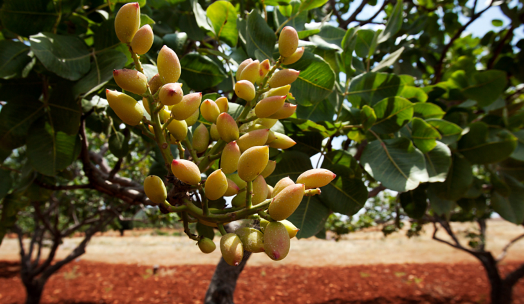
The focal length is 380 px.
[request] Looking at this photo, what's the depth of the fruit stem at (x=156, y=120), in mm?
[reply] 217 millimetres
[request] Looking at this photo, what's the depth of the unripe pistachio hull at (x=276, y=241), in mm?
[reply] 196 millimetres
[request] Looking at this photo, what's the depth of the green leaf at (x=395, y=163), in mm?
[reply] 380 millimetres
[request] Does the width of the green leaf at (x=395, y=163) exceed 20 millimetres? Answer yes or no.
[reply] yes
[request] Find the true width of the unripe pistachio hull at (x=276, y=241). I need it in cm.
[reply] 1.3 centimetres
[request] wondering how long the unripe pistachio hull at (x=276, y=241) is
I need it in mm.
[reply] 20 millimetres
